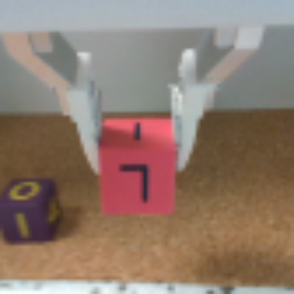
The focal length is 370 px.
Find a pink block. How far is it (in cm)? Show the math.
Location: (138, 159)
Edges: (103, 166), (173, 166)
Size in pixels = 173 - 103 = 70 px
Physical size ≈ 3.2 cm
Distance from the camera = focal length * physical size / size in pixels = 370 * 3.2 / 70 = 16.9 cm
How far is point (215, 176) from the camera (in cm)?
32.8
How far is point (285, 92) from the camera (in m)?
0.46
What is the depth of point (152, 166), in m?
0.17
